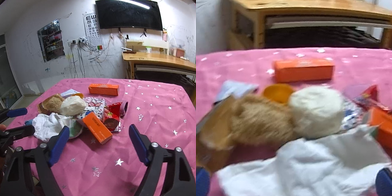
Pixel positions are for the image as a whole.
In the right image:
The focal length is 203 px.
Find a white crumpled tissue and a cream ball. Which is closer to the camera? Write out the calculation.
White crumpled tissue: at (306, 181), depth ≈ 14.5 cm
Cream ball: at (317, 112), depth ≈ 17.3 cm
Comparison: 14.5 < 17.3
Closer to the camera: white crumpled tissue
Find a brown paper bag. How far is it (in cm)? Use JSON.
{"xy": [210, 138], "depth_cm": 16.2}
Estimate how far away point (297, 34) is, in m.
1.244
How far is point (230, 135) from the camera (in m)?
0.176
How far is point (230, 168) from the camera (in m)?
0.152
